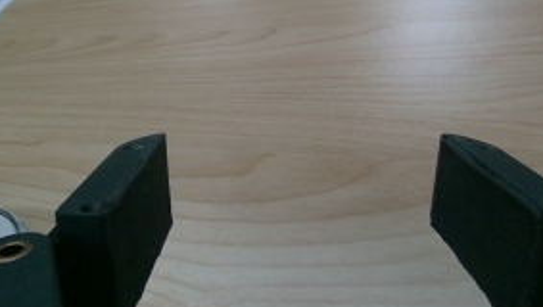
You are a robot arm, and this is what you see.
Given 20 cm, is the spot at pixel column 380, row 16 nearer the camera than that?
no
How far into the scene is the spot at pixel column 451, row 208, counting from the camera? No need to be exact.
Estimated at 9 cm.
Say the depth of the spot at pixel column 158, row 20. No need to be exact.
Looks like 29 cm.
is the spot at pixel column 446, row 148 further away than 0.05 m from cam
yes
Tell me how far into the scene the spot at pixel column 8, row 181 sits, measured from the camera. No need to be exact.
I'd estimate 22 cm.
